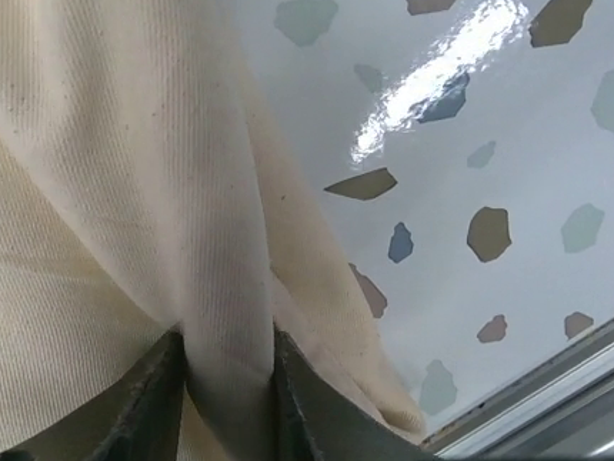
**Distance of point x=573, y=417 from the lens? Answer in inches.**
7.3

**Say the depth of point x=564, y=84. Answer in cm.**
14.5

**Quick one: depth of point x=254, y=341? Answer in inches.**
5.0

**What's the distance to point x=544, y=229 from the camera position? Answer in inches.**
6.2

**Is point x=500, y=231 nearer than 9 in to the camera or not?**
yes

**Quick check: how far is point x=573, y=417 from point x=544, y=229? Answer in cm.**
7.1

